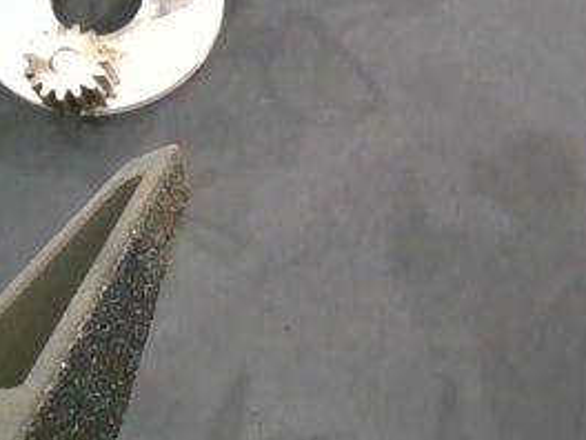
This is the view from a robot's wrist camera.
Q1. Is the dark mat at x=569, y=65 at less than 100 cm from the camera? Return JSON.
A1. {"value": true}

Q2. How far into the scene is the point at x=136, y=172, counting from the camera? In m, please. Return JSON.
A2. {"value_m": 0.118}

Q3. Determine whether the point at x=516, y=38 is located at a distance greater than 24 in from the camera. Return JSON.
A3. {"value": false}

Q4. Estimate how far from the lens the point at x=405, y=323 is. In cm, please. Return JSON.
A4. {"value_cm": 37.4}

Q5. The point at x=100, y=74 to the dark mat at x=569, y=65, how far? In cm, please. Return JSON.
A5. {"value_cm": 26.3}

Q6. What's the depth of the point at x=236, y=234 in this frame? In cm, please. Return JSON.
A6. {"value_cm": 38.9}

